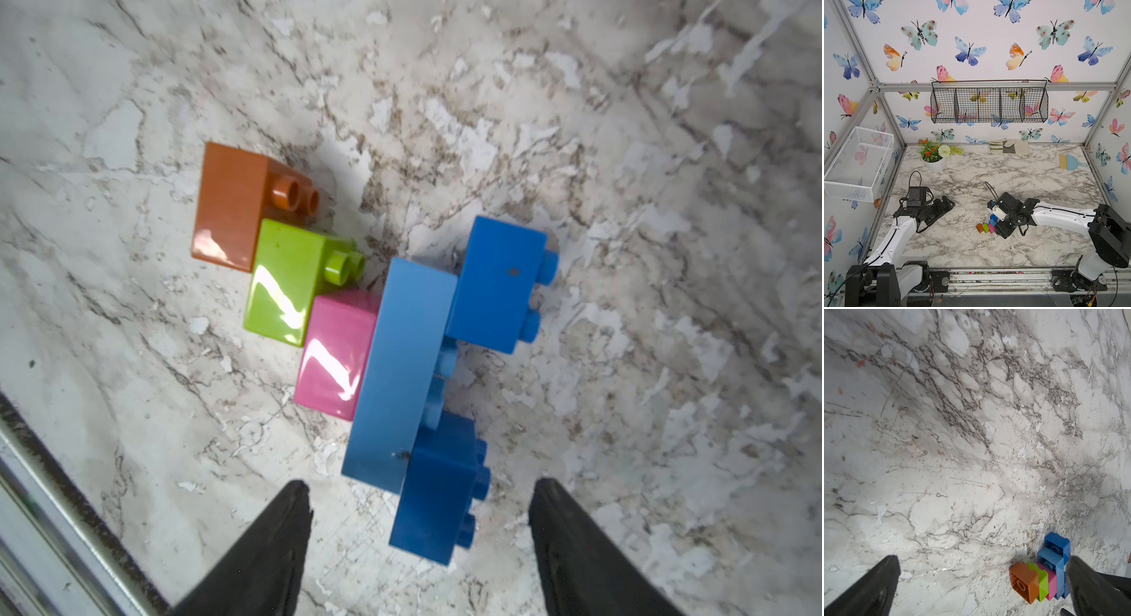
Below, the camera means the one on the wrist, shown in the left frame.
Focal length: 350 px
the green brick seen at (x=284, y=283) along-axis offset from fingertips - 3.1 centimeters
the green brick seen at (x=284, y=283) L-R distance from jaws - 3.8 centimeters to the left
